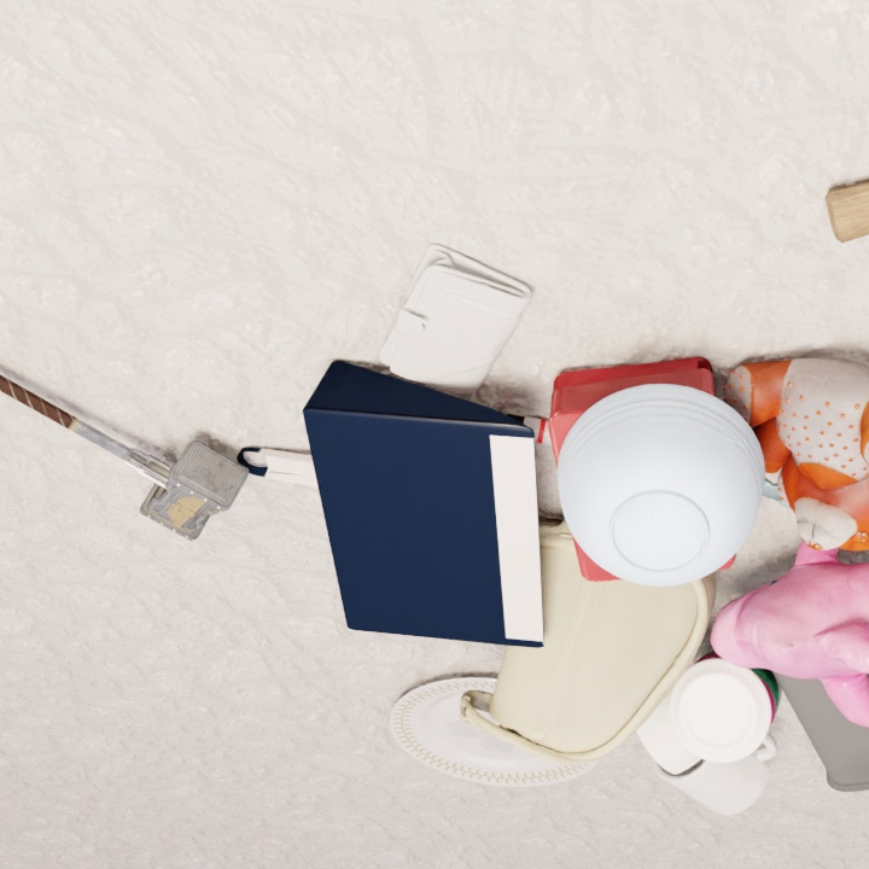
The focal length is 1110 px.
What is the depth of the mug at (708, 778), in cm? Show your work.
Opposite edges: (660, 775), (774, 753)
Real size: about 12.2 cm
Size in the image = sqrt((774 - 660)^2 + (775 - 753)^2) = 116 px
Distance from the camera = focal length * real size / size in the image = 1110 * 12.2 / 116 = 116.7 cm
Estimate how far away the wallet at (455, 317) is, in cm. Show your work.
Opposite edges: (482, 262), (427, 385)
Real size: about 9.8 cm
Size in the image = sqrt((482 - 427)^2 + (385 - 262)^2) = 135 px
Distance from the camera = focal length * real size / size in the image = 1110 * 9.8 / 135 = 80.6 cm
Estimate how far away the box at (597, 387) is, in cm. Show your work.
Opposite edges: (613, 365), (613, 580)
Real size: about 16.3 cm
Size in the image = 580 - 365 = 215 px
Distance from the camera = focal length * real size / size in the image = 1110 * 16.3 / 215 = 84.2 cm
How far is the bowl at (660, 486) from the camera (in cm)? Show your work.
Opposite edges: (556, 480), (763, 480)
Real size: about 14.3 cm
Size in the image = 763 - 556 = 207 px
Distance from the camera = focal length * real size / size in the image = 1110 * 14.3 / 207 = 76.7 cm
